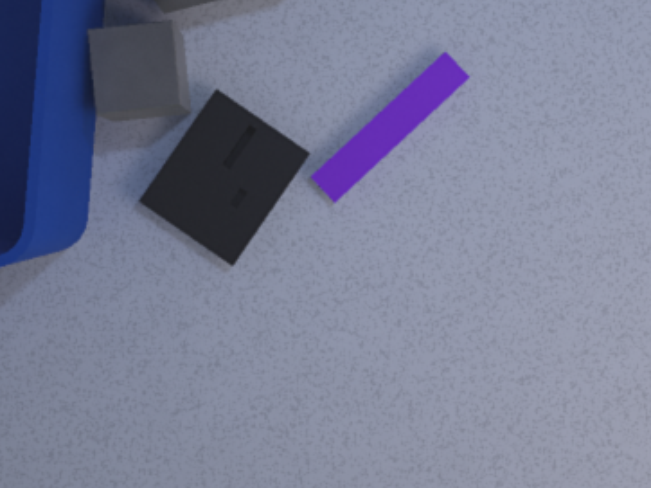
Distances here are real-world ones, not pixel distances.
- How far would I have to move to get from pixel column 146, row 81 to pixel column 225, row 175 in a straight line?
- around 0.075 m
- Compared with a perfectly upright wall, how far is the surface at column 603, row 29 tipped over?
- around 90°
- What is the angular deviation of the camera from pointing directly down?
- around 5°
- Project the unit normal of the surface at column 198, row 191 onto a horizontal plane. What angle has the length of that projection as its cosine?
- around 90°
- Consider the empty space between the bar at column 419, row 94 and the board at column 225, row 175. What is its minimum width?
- around 0.008 m
